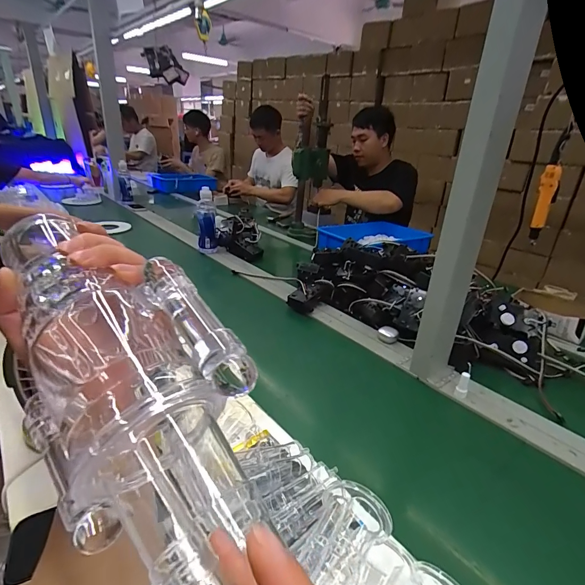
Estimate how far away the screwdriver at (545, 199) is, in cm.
95.8
